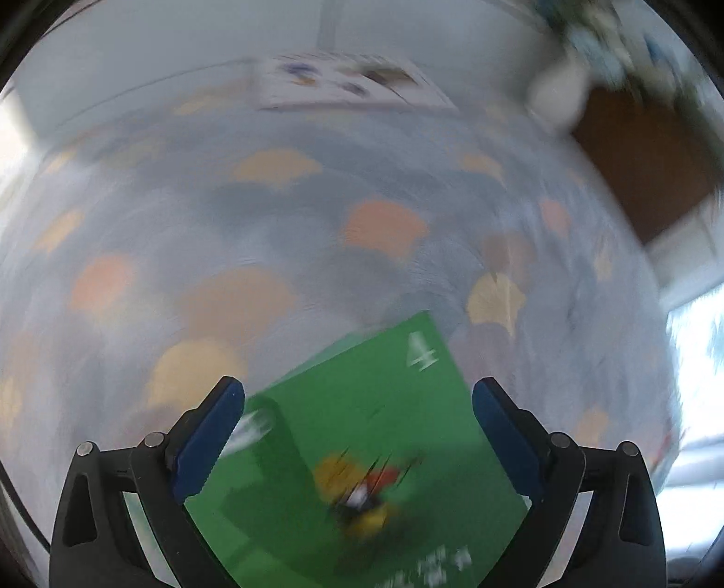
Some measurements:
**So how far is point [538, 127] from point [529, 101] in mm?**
I'd say 58 millimetres.

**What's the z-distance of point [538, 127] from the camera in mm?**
The camera is 361 millimetres from point [538, 127].

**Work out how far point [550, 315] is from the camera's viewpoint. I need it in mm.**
Depth: 201 millimetres.

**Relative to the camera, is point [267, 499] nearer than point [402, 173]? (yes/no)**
yes

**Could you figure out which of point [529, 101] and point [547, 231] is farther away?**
Point [529, 101] is the more distant one.

